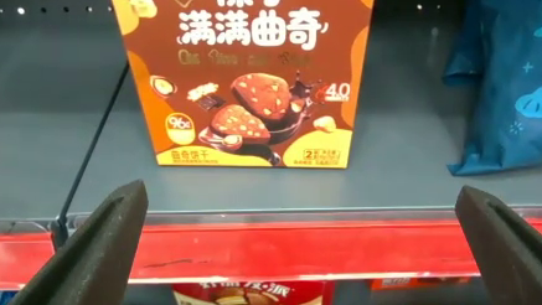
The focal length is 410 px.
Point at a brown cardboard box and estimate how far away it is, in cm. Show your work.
Location: (247, 72)
Edges: (133, 76), (361, 76)
Apparent size = 361 − 133 = 228 px
Real size ≈ 13.2 cm
Distance from the camera = focal length × real size / apparent size = 410 × 13.2 / 228 = 23.7 cm
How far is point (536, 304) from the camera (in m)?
0.084
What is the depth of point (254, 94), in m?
0.243
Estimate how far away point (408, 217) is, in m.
0.264
